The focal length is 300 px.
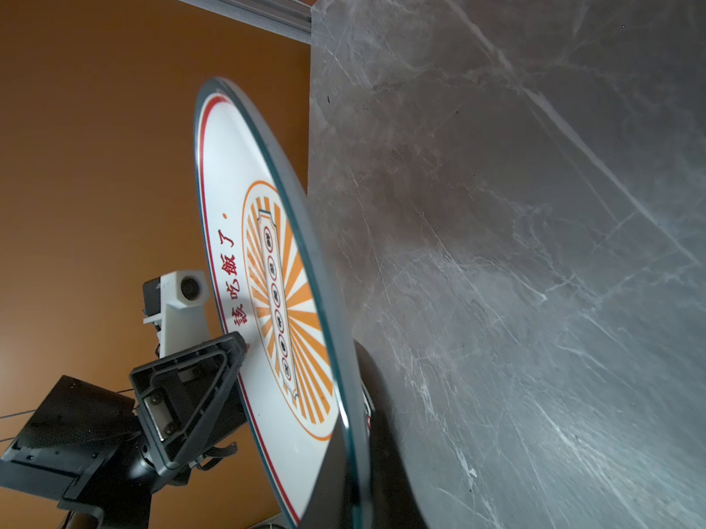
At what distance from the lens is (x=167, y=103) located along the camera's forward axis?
1.568 feet

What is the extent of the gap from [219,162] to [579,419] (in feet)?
0.824

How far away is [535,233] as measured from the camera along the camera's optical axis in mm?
192

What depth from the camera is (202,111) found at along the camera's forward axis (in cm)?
14.7

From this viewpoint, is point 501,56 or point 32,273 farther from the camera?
point 32,273

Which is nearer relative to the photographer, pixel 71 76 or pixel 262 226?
pixel 262 226

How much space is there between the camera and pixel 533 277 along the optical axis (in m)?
0.194

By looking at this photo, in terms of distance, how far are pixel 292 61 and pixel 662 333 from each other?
62.7cm

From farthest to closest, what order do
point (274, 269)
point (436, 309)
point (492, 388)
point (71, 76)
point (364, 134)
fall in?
point (71, 76)
point (364, 134)
point (436, 309)
point (492, 388)
point (274, 269)

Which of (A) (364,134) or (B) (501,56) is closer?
(B) (501,56)

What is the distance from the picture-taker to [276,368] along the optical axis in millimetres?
189

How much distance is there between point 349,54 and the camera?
0.390 metres

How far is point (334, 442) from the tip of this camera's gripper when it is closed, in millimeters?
18

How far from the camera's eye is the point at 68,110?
428 mm

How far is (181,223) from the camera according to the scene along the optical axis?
519 millimetres

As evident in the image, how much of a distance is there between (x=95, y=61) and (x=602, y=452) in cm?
68.7

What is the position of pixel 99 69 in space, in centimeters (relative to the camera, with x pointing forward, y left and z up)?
(43.4, 36.7, 26.6)

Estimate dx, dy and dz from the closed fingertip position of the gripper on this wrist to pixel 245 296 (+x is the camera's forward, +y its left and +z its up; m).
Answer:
(0.119, 0.077, 0.027)

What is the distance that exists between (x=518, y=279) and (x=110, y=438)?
0.331 meters

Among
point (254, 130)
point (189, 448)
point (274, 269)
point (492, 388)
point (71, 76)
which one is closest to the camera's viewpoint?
point (254, 130)

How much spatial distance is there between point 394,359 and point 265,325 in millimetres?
186

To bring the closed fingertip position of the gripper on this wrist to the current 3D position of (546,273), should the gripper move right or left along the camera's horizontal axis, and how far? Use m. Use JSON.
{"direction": "right", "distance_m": 0.123}

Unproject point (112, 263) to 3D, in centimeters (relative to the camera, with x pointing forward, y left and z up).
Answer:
(48.6, 38.3, 0.2)

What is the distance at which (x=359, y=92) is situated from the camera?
0.372m

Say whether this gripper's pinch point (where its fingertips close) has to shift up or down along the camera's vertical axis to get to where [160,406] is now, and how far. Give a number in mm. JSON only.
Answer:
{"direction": "down", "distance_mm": 39}

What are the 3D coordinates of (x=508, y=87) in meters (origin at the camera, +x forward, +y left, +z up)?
(0.203, -0.109, 0.117)

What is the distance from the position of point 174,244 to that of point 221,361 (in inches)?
15.41
